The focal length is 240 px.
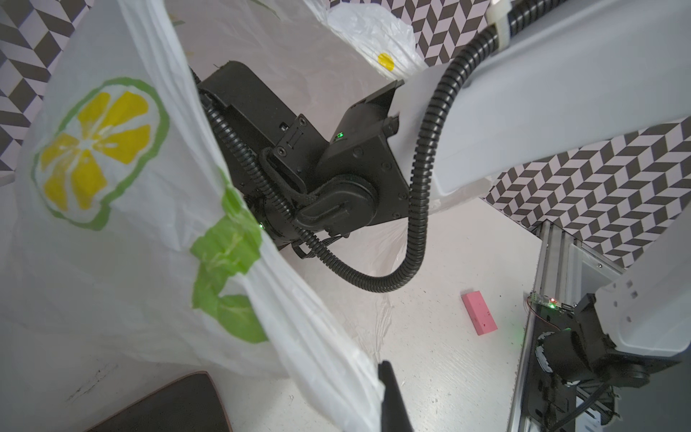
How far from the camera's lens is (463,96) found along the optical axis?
10.2 cm

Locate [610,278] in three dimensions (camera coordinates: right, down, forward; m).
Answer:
(0.513, 0.082, 0.518)

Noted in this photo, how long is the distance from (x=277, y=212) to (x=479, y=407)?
343 mm

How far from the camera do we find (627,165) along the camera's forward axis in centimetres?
43.6

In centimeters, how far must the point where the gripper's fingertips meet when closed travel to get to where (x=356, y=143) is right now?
10.1

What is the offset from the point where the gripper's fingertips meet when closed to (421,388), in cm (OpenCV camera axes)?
(6.3, 13.4, 21.8)

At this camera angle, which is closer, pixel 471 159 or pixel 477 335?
pixel 471 159

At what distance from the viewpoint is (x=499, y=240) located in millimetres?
494

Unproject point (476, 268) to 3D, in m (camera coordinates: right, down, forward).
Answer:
(0.189, 0.055, 0.440)

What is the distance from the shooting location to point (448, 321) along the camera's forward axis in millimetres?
371

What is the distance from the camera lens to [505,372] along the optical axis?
0.353 m

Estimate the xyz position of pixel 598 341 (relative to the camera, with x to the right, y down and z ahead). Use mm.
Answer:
(266, 115, 282)

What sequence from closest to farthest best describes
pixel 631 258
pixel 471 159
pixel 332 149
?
pixel 471 159, pixel 332 149, pixel 631 258

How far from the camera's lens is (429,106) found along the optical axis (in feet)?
0.323

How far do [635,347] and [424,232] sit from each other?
296 mm

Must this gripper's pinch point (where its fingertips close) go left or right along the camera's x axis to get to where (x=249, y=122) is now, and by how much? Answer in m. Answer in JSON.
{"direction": "left", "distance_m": 0.068}

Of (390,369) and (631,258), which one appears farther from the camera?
(631,258)

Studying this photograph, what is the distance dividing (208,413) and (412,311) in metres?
0.263

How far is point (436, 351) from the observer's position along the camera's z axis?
0.343 metres

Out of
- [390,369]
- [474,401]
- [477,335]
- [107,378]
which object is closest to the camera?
[390,369]

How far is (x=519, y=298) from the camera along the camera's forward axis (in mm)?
430

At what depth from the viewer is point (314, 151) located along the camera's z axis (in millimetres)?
155

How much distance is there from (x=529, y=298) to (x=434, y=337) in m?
0.210

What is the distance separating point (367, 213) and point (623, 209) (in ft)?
1.986

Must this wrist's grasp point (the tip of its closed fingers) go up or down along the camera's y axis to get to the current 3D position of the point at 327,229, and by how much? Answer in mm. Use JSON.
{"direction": "up", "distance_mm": 55}

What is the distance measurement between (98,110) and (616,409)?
62.1 cm

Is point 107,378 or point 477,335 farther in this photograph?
point 477,335
